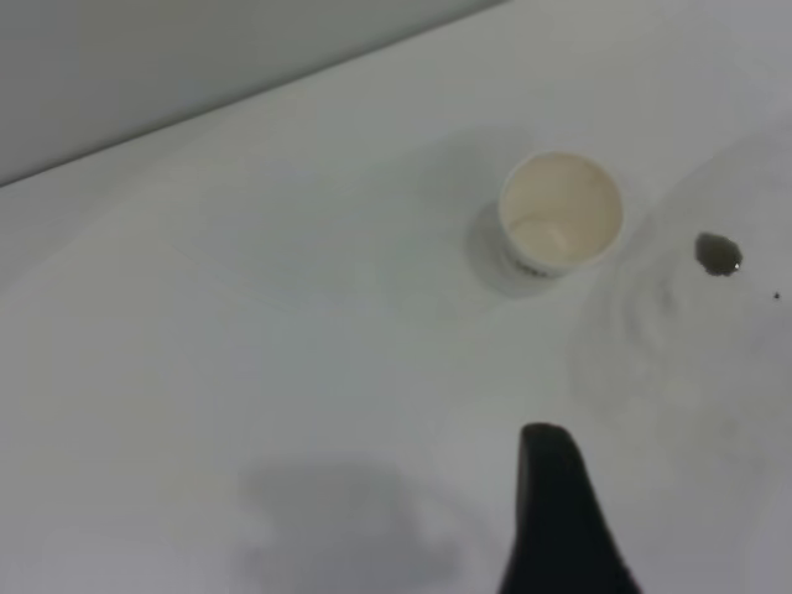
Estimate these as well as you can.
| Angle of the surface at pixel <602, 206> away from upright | 15 degrees |
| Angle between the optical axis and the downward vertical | 13 degrees |
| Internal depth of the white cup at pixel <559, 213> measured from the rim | 8.0 cm |
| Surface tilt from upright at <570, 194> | 16 degrees |
